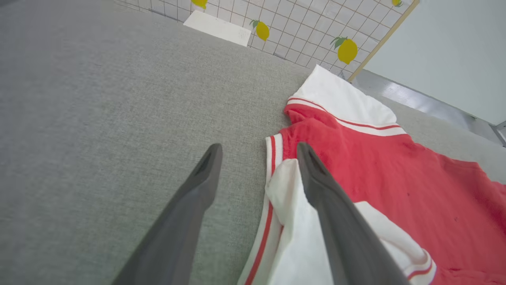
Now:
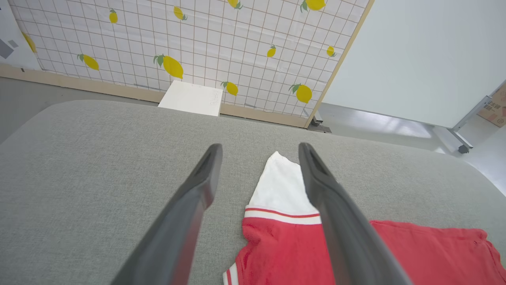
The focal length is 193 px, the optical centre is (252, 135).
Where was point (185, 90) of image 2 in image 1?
[206, 24]
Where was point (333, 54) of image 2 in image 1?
[399, 3]
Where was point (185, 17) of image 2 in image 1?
out of view
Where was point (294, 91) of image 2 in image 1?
[336, 46]
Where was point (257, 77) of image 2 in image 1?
[295, 20]
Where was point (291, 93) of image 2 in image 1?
[332, 48]
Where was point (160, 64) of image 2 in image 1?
out of view
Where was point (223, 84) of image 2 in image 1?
[253, 23]
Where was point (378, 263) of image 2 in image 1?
on the gripper
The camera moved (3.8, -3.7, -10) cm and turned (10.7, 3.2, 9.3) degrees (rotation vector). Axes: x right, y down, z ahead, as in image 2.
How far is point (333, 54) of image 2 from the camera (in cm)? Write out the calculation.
Match in image 1: (399, 3)
Lens distortion: too large to triangulate
Estimated depth ~ 79.7 cm
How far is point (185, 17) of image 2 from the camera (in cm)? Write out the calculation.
Match in image 1: out of view, so can't triangulate
Estimated depth ~ 69.1 cm
